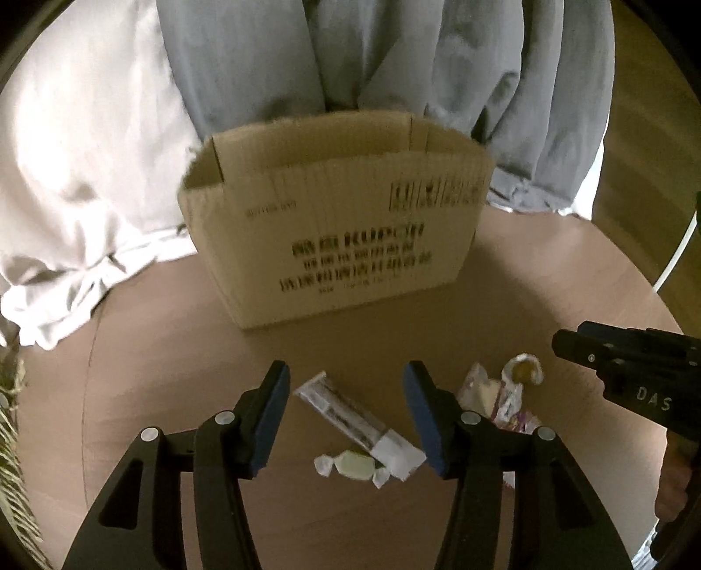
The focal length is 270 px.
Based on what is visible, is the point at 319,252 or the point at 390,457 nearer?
the point at 390,457

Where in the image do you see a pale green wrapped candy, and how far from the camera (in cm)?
[354,465], 16.0 cm

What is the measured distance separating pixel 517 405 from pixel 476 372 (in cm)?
4.8

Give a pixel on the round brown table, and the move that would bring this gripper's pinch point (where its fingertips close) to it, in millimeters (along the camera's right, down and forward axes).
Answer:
(175, 350), offset (-172, 20, 97)

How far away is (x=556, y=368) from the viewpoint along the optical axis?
0.669 ft

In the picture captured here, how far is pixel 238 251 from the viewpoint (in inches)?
6.74

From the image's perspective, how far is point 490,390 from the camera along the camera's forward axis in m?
0.19

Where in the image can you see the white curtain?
(79,131)

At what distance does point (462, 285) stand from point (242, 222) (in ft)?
0.76

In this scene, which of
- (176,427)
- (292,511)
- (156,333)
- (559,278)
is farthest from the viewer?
(559,278)

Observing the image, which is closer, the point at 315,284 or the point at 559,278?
the point at 315,284

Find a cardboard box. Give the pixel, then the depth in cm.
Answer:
(341,236), 18.6 cm

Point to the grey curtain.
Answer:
(393,58)

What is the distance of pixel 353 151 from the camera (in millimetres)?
273

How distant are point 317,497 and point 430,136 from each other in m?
0.34

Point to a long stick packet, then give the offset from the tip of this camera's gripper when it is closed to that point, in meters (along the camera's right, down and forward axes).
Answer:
[346,413], offset (0.000, 0.048, 0.050)

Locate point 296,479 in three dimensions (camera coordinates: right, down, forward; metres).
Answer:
(-0.036, 0.130, 0.158)

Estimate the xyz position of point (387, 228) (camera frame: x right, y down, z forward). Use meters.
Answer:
(0.029, -0.050, 0.191)

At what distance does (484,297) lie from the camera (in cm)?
26.7

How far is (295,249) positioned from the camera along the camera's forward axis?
184 millimetres

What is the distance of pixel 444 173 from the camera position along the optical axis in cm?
16.4

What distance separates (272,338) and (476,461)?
211 millimetres

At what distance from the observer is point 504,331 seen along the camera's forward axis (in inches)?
9.33
